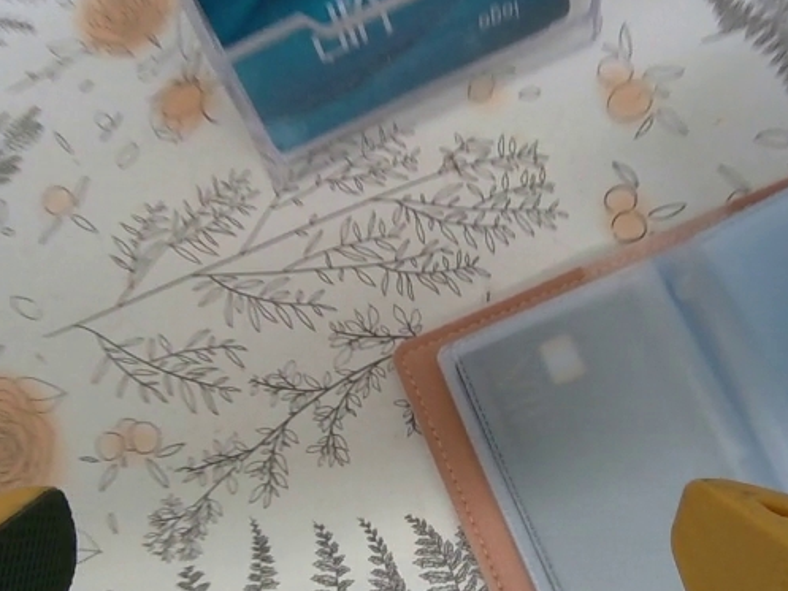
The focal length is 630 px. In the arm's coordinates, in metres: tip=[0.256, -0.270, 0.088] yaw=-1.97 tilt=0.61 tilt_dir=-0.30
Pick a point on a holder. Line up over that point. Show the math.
Holder: pixel (492, 520)
Spot straight below the gripper: (393, 455)
Gap right in the image ≈ 0.025 m
Gap up in the image ≈ -0.016 m
Image right, in the arm's axes = (cos(yaw), sin(yaw)) = (cos(-1.97), sin(-1.97)) = (-0.389, -0.921)
Image up, in the arm's axes = (-sin(yaw), cos(yaw)) = (0.921, -0.389)
Move = gap right × image right + gap up × image up = 0.025 × (-0.389, -0.921) + (-0.016) × (0.921, -0.389) = (-0.024, -0.017) m
Goal = tip + move = (0.256, -0.270) + (-0.024, -0.017) = (0.232, -0.287) m
Distance to move = √((-0.024)² + (-0.017)²) = 0.029 m
Lined up to begin with (within 0.02 m)? 0.029 ≥ 0.02, so no
